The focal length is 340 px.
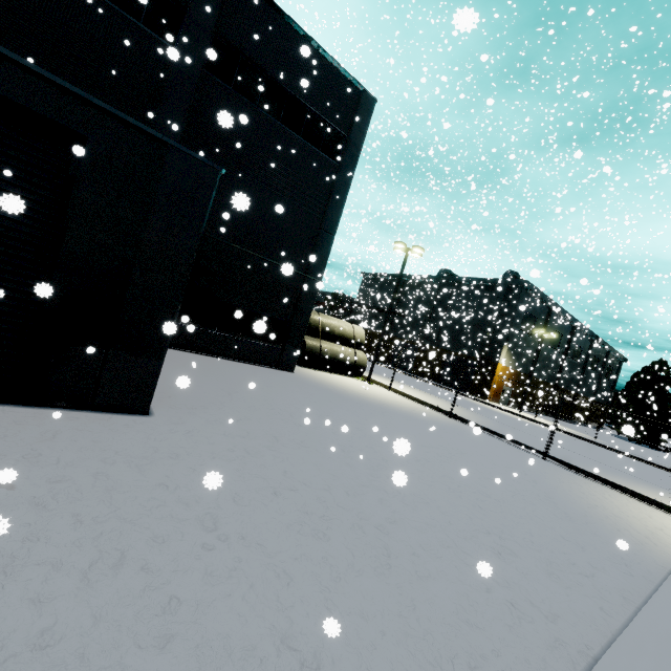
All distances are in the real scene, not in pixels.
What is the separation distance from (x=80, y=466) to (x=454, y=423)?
54.3ft

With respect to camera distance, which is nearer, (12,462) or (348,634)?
(348,634)

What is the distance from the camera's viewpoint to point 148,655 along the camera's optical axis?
2.43 m

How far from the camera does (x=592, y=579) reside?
5543 mm

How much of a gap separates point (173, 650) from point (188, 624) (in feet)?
0.73

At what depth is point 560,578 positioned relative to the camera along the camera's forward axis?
526 centimetres

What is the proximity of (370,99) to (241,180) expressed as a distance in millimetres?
8596

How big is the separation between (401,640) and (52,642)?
2844 mm

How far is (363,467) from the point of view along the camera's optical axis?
739cm

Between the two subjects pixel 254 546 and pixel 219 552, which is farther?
pixel 254 546

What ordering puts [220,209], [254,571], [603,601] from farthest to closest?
[220,209] > [603,601] > [254,571]

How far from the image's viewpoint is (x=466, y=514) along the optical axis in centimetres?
656

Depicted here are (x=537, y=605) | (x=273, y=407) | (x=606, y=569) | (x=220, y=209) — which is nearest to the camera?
(x=537, y=605)

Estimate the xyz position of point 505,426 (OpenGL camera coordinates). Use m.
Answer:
(11.05, -5.88, -21.77)

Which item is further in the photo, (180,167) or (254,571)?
(180,167)

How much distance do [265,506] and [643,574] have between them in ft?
23.9

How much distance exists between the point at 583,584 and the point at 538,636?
2.23 meters

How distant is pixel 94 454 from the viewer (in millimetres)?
4742

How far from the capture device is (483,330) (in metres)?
44.8

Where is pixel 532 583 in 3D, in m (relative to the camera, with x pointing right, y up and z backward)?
(2.85, -3.60, -4.87)

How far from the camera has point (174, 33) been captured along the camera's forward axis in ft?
41.1

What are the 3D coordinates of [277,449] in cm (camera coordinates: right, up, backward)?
(-120, -235, -693)

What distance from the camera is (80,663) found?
2252 mm
